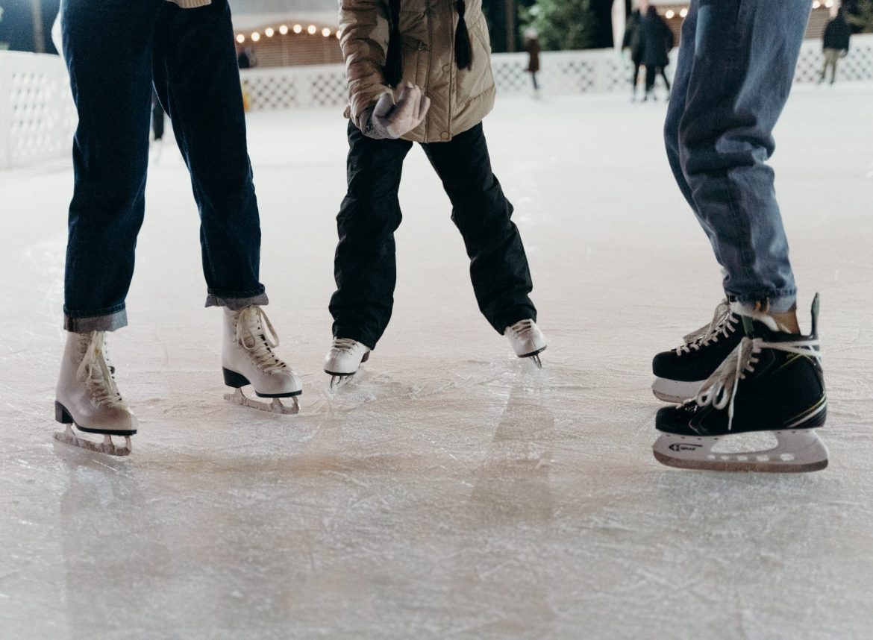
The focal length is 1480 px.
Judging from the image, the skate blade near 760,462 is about 0.31 metres long.
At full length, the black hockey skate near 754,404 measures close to 0.33 metres.
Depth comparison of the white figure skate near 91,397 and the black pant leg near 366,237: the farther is the black pant leg.
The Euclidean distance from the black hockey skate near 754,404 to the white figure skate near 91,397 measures 1.25 metres.
